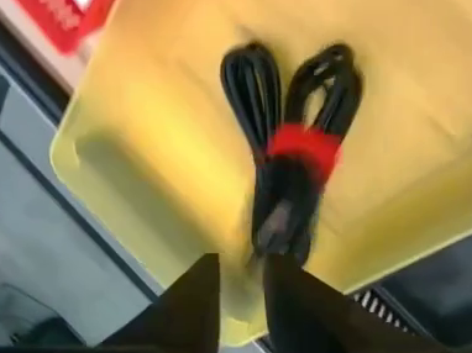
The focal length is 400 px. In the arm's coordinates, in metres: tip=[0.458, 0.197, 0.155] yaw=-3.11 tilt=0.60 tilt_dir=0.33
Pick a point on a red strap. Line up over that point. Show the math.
Red strap: at (299, 141)
Going straight down, the gripper lands at: (378, 123)
Error right in the image ≈ -0.033 m
Error up in the image ≈ -0.008 m
Image right, in the arm's axes = (cos(yaw), sin(yaw)) = (cos(-3.11), sin(-3.11)) = (-1.000, -0.032)
Image up, in the arm's axes = (-sin(yaw), cos(yaw)) = (0.032, -1.000)
Move = error right * image right + error up * image up = -0.033 * (-1.000, -0.032) + (-0.008) * (0.032, -1.000) = (0.033, 0.009) m
Goal = tip + move = (0.458, 0.197) + (0.033, 0.009) = (0.491, 0.206) m
Distance to move = sqrt(0.033^2 + 0.009^2) = 0.034 m
Lined up before the move (within 0.02 m)? 0.034 >= 0.02, so no
